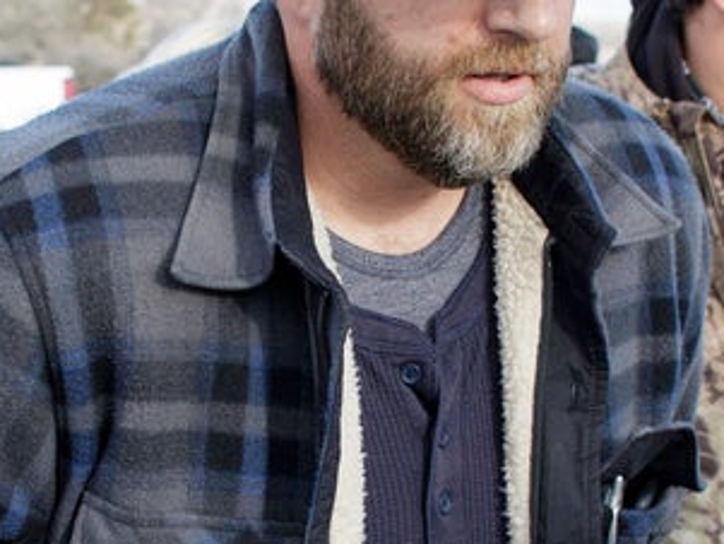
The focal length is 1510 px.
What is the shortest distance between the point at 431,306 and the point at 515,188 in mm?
244

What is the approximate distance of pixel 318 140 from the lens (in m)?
2.03

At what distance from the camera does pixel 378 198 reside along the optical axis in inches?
80.1

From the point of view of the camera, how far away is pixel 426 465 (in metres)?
1.94

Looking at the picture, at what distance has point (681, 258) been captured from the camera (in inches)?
90.3

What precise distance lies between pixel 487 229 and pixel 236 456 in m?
0.53

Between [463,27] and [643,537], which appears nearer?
[463,27]

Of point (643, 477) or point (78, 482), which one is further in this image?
point (643, 477)

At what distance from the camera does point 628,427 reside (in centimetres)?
217

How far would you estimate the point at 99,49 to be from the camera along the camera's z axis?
28460mm

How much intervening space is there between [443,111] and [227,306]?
0.36 m

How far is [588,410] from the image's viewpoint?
2070 millimetres

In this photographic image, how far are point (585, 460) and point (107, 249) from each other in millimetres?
716

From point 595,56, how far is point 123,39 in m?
29.4

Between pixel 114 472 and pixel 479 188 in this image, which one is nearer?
pixel 114 472

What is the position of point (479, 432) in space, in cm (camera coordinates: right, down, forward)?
(15, 21, 200)

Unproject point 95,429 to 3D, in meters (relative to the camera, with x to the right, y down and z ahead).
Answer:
(-0.31, 0.19, 1.78)

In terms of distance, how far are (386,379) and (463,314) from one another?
0.17 m

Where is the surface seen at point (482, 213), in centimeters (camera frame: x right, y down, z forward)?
(17, -8, 215)

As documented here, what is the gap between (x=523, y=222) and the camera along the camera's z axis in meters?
2.12

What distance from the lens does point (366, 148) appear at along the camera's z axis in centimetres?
199
